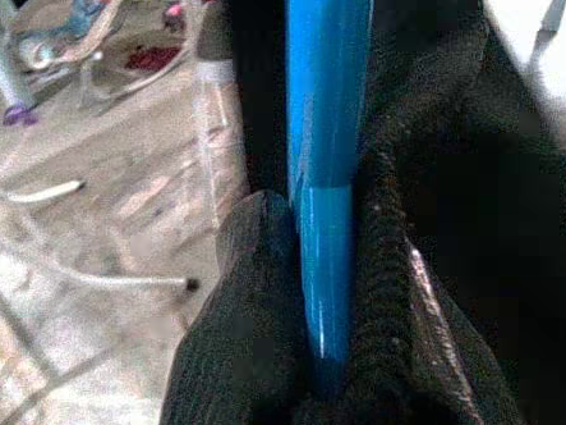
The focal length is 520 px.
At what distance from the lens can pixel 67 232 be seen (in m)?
1.211

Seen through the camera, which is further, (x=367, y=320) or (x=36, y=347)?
(x=36, y=347)

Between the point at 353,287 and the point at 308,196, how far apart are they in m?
0.012

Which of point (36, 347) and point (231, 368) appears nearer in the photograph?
point (231, 368)

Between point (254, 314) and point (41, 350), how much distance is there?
3.473 ft

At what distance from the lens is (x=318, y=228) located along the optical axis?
0.063 metres

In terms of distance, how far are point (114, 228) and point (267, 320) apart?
3.976 ft

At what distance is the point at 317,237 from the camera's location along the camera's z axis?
0.207ft

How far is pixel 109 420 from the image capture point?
0.872 meters

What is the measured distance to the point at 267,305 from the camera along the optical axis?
6.4cm

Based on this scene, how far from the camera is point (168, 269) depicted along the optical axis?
1.103 metres

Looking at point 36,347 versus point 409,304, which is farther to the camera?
point 36,347

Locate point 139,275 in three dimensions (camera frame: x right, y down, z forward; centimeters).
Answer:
(-30.4, 13.4, 109.4)

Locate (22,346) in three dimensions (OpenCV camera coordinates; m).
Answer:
(-0.504, 0.258, 0.990)

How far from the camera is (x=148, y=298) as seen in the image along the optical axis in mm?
1052

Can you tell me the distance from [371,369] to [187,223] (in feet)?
3.832

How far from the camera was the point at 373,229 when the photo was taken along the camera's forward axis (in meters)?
0.064
